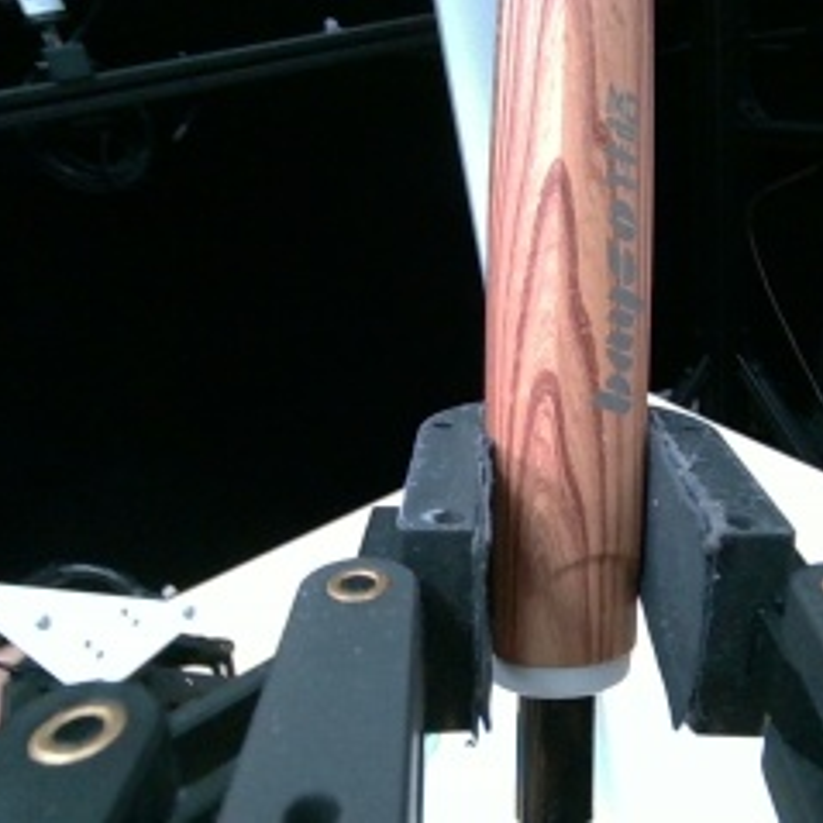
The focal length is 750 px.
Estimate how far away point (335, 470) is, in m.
1.32
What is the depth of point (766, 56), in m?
1.28
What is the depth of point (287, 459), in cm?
126.8
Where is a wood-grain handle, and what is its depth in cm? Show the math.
Position in the image: (566, 328)
Edges: (486, 330), (648, 333)
Span in pixels = √((648 - 486)² + (333 - 330)²) = 162 px
Real span ≈ 2.0 cm
Distance from the camera = focal length × real span / span in pixels = 750 × 2.0 / 162 = 9.3 cm
